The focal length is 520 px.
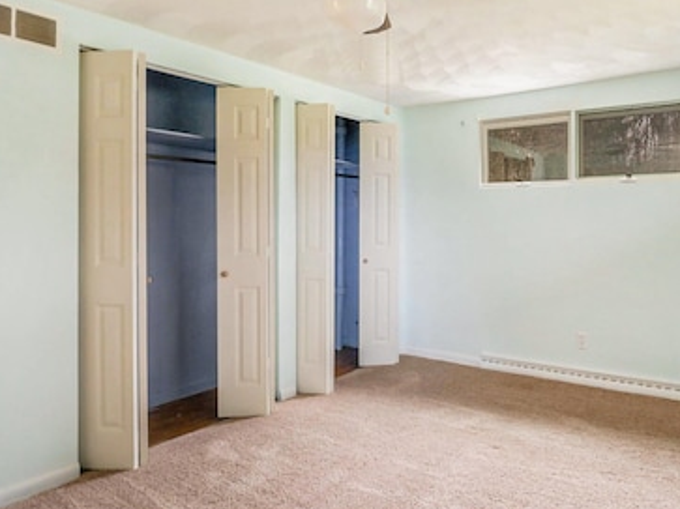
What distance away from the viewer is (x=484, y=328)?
15.0ft

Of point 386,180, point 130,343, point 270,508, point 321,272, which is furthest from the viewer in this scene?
point 386,180

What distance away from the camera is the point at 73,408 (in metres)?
3.11

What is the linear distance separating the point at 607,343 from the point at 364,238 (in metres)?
2.31

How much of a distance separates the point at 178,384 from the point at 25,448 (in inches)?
59.4

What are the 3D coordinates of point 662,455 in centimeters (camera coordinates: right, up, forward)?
(180, -113, 267)

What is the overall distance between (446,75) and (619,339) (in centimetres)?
243

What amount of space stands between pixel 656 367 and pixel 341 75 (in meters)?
3.27

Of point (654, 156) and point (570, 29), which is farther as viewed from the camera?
point (654, 156)

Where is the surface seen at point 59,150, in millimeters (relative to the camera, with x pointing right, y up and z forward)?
(-1391, 550, 2966)

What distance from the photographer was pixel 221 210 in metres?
3.76

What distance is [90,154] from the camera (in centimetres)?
304

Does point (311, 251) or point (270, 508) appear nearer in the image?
point (270, 508)

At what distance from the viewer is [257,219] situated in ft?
12.2

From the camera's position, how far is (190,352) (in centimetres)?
450

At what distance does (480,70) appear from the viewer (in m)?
3.55

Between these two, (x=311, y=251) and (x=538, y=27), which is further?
(x=311, y=251)

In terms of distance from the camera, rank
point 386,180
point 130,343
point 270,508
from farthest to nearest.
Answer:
point 386,180 → point 130,343 → point 270,508

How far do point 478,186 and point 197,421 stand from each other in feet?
9.41

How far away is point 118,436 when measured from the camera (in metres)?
3.09

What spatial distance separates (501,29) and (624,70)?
1305 millimetres

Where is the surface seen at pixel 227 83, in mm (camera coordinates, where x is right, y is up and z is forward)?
(-739, 1201, 3733)

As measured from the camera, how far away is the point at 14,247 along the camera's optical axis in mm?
2856
